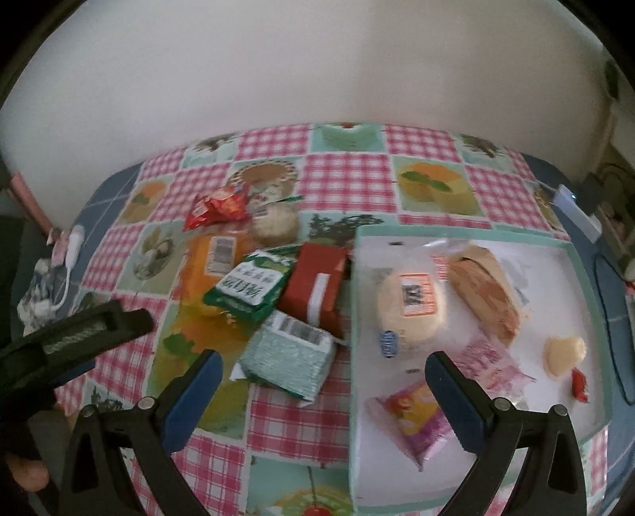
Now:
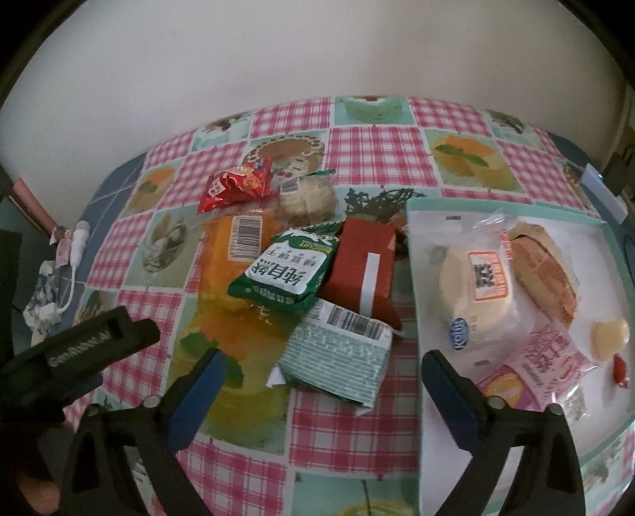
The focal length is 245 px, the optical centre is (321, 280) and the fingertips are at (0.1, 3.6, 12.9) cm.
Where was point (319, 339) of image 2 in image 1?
[271, 342]
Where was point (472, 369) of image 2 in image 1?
[402, 375]
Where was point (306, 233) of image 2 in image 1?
[269, 255]
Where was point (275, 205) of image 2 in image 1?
[249, 227]
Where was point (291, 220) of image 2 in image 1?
[261, 241]
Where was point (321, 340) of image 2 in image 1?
[273, 343]
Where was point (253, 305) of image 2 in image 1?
[222, 312]
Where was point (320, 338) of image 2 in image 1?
[272, 341]
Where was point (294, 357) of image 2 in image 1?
[252, 355]
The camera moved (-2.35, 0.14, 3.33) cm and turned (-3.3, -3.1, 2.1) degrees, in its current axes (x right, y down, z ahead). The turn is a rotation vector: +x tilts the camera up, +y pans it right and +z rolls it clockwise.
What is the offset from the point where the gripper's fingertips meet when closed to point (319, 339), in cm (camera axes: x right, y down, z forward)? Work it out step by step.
Same point in image 1: (271, 342)
Lens distortion: small
With the camera's turn undone = (271, 342) rotated by (3.3, 3.1, -2.1) degrees = (287, 328)
Shift in x = 287 − 319 = -32 px
Pixels from centre = 287 − 321 = -34 px
Depth = (focal length × move right − pixels from centre × move ahead) ÷ shift = (245 × (-2.35) − (-34) × 3.33) ÷ (-32) = (-575.75 − (-113.22)) ÷ (-32) = -462.53 ÷ (-32) = 14.5 cm
Right of the camera = (x − centre x) × depth ÷ focal length = (319 − 321) × 14.5 ÷ 245 = -0.1 cm
Down from the camera = (y − centre y) × depth ÷ focal length = (339 − 280) × 14.5 ÷ 245 = 3.5 cm
Offset = (right, down, depth) − fingertips = (-0.1, 3.5, 14.5) − (0.1, 3.6, 12.9) = (-0.2, -0.1, 1.6) cm
If I closed now, would that point be between the fingertips? no
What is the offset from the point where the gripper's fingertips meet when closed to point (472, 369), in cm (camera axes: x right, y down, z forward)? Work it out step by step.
Same point in image 1: (402, 375)
Lens distortion: too large to triangulate
Estimated depth ≈ 11.9 cm
Right of the camera ≈ 9.0 cm
Down from the camera ≈ 5.3 cm
Offset = (right, down, depth) − fingertips = (9.0, 5.3, 11.9) − (0.1, 3.6, 12.9) = (8.9, 1.7, -1.0) cm
If I closed now, would that point be between the fingertips? no
